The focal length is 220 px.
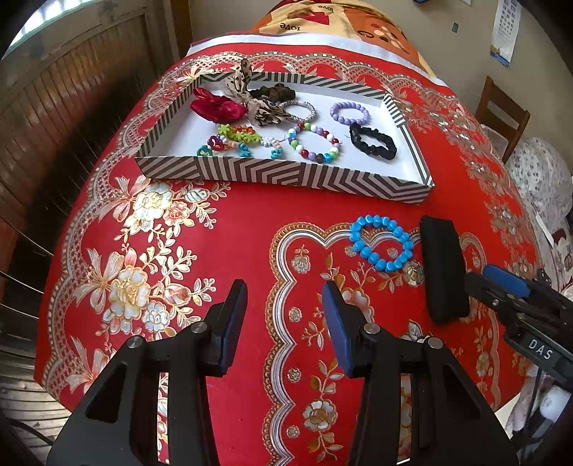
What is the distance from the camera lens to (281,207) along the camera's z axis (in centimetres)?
21.5

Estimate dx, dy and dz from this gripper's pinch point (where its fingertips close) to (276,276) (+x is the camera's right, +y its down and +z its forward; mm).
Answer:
(-6, 0, 53)

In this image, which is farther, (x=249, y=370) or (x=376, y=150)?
(x=376, y=150)

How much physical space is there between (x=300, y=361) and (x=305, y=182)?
164 millimetres

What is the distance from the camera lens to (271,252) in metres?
0.193

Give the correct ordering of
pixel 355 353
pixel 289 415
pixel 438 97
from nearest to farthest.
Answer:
1. pixel 355 353
2. pixel 289 415
3. pixel 438 97

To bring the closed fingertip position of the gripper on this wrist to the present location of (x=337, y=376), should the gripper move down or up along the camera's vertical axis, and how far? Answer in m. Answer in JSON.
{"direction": "down", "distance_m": 0.078}

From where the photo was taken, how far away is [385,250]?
0.200 m

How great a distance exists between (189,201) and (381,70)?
19.89 inches

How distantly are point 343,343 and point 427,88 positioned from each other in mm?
619

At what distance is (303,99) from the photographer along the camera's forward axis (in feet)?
1.021

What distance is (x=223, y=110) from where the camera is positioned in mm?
259

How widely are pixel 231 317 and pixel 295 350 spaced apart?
0.310 feet

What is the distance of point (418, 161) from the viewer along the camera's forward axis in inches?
8.79

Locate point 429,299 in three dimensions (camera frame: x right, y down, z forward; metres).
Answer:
(0.137, 0.060, 0.169)

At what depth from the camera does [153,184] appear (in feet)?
0.730

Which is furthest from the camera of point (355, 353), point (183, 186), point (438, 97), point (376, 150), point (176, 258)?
point (438, 97)

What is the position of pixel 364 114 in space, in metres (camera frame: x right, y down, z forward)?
(0.129, -0.190, 0.297)

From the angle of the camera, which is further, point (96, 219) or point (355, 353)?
point (96, 219)

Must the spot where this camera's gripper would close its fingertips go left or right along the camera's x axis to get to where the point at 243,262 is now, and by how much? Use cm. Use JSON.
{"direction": "left", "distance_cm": 3.4}

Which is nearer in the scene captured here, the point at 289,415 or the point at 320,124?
the point at 289,415

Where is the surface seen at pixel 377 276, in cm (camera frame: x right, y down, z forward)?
(8.6, 3.8, 18.7)

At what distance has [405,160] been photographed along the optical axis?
0.832ft

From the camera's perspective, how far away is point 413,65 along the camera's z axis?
383 millimetres

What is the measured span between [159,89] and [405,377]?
0.602 metres

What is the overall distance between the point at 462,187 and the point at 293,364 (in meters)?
0.337

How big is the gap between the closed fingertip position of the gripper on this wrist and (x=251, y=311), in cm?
5.3
